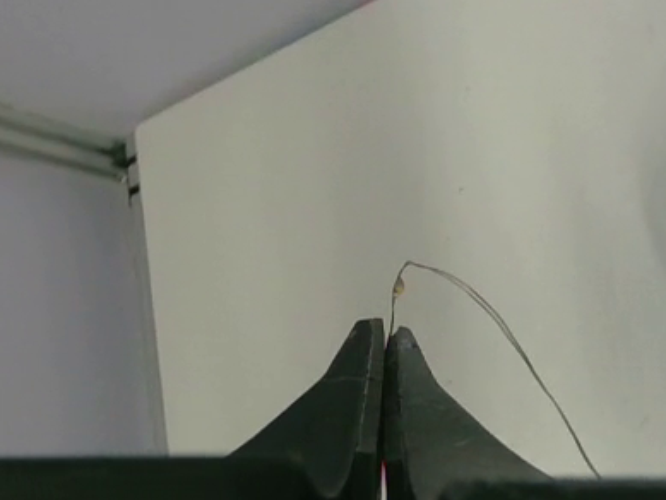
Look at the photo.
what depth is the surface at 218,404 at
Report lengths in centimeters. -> 52.2 cm
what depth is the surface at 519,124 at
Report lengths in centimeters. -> 41.0 cm
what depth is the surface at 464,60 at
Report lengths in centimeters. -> 43.8 cm
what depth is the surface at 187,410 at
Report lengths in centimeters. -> 54.1 cm
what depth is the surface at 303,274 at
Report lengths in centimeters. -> 49.1 cm
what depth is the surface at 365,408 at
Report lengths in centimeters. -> 9.5 cm
